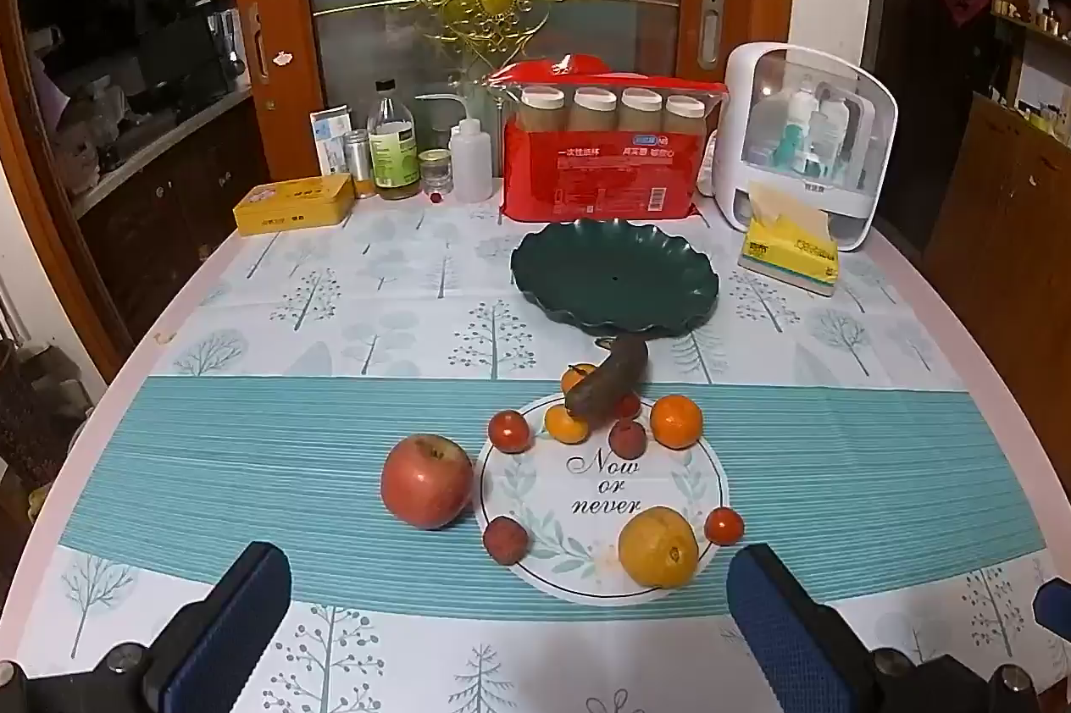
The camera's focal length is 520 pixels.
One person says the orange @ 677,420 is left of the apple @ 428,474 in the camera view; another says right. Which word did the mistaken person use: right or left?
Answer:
left
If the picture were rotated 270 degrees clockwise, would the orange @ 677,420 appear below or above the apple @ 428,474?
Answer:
above
